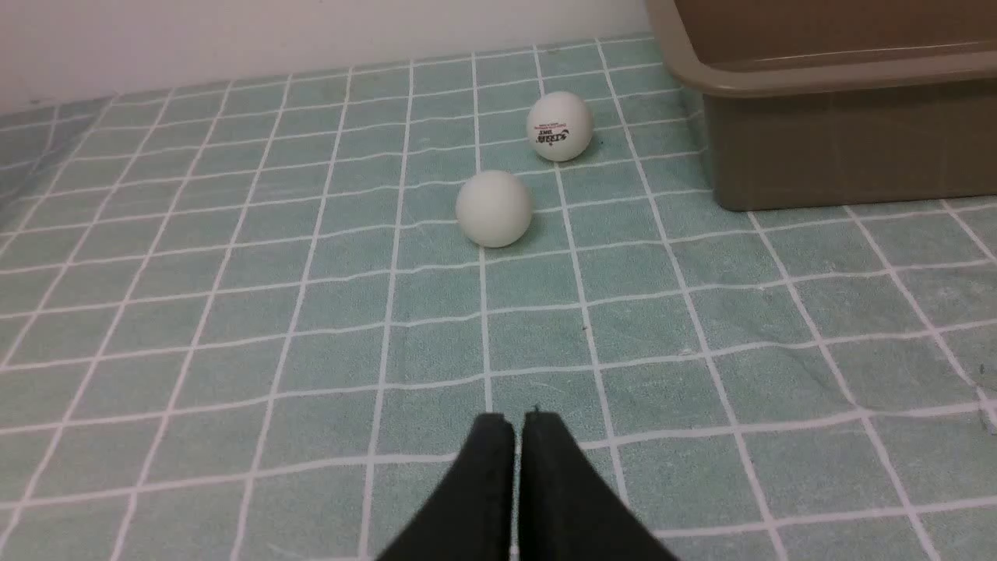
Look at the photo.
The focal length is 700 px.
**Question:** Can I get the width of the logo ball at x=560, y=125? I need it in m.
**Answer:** Approximately 0.04 m

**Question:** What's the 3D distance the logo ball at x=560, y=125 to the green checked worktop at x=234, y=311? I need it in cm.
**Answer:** Approximately 20 cm

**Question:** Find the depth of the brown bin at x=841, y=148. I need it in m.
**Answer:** Approximately 0.33 m

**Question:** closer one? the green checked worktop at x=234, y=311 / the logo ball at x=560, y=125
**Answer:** The green checked worktop

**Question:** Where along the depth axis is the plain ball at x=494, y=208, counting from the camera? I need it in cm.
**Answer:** Approximately 35 cm

